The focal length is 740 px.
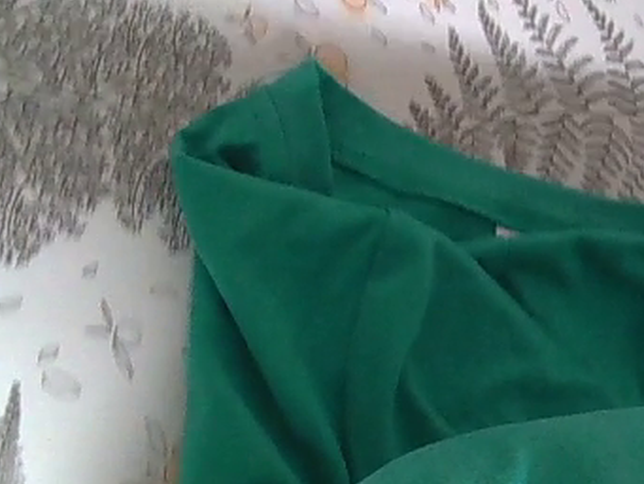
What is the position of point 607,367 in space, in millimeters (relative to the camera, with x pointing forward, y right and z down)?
(251, 102, 44)

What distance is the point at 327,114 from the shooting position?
23.3cm

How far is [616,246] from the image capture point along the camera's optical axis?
0.827 feet

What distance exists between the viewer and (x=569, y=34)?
0.924 ft

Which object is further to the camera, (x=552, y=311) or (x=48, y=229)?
(x=552, y=311)

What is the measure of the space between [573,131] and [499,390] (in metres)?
0.106

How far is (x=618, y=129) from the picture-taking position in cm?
28.4

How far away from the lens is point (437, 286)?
0.226 meters

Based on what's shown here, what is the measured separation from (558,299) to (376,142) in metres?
0.082

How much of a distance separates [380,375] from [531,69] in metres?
0.132

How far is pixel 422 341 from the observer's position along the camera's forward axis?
224mm

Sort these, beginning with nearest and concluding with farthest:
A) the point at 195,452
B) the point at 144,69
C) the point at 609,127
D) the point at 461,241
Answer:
the point at 195,452, the point at 144,69, the point at 461,241, the point at 609,127

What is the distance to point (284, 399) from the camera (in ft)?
0.670

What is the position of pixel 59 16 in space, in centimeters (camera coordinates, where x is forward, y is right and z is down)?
(21.4, -7.0, -6.0)

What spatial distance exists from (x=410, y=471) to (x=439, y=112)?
17.2 cm

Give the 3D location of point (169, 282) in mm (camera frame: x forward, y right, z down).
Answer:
(211, -42, 12)

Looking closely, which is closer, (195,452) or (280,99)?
(195,452)

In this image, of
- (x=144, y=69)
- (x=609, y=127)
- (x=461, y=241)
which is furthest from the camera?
(x=609, y=127)

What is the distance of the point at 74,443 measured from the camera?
19.4 centimetres

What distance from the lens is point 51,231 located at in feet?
0.665

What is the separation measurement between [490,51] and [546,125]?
1.33 inches

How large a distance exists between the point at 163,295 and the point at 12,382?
0.044 metres

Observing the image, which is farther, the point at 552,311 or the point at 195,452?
the point at 552,311
